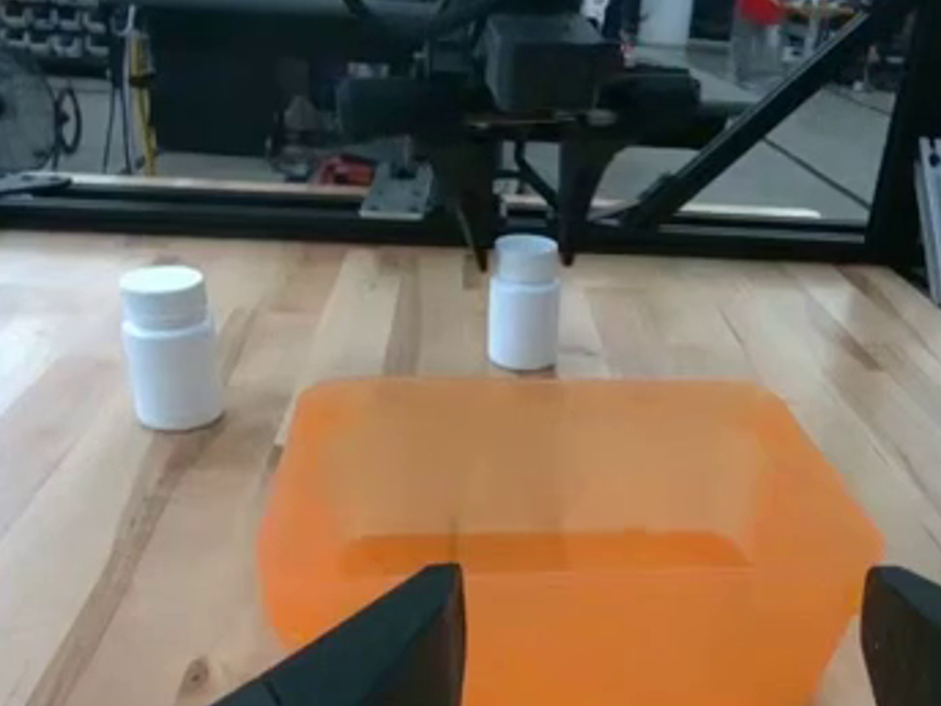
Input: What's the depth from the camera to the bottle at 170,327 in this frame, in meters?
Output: The range from the camera to the bottle at 170,327 is 0.411 m.
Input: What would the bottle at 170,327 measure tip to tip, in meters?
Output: The longest side of the bottle at 170,327 is approximately 0.078 m.
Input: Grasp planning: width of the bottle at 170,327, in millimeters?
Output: The bottle at 170,327 measures 39 mm across.
